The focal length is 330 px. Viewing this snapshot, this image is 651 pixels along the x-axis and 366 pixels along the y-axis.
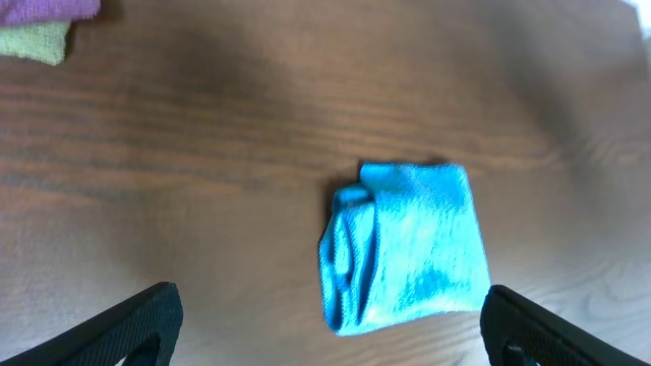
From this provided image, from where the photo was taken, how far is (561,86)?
0.504m

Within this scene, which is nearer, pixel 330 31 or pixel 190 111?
pixel 190 111

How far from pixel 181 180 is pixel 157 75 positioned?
0.073 meters

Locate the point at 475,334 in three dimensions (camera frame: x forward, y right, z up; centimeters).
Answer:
(33.7, 15.2, -15.6)

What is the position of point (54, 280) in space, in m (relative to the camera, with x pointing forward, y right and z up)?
(0.181, -0.152, -0.054)

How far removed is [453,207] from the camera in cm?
28.5

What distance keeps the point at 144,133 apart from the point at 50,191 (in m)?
0.060

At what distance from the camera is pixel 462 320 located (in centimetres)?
33.1

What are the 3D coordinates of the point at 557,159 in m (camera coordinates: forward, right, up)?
(0.467, 0.328, 0.035)

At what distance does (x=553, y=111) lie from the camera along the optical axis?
18.95 inches

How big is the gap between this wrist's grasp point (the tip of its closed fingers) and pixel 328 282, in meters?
0.167

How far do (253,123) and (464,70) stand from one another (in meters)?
0.272

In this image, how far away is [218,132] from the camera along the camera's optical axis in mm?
237

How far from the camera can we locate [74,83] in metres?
0.198

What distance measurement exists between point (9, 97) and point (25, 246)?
0.275ft

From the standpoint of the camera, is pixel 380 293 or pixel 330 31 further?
pixel 330 31

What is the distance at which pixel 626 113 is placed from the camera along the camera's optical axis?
616mm

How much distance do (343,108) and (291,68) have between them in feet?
0.184

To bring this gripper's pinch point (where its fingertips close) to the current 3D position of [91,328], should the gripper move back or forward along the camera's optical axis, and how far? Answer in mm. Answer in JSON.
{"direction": "back", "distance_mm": 30}

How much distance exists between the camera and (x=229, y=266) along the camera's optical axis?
8.98 inches

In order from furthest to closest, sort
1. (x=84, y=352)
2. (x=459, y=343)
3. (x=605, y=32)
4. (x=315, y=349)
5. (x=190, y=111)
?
1. (x=605, y=32)
2. (x=459, y=343)
3. (x=315, y=349)
4. (x=190, y=111)
5. (x=84, y=352)

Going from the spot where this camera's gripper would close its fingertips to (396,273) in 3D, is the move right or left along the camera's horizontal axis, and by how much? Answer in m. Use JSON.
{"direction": "right", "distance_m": 0.054}

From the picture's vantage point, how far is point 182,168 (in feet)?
0.729

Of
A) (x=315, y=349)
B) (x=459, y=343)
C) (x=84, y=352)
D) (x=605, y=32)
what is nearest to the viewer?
(x=84, y=352)

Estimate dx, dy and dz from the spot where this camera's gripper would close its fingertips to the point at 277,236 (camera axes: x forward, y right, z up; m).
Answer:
(0.152, -0.037, -0.006)

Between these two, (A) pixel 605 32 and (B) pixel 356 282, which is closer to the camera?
(B) pixel 356 282

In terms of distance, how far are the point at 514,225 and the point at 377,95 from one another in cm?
23.5
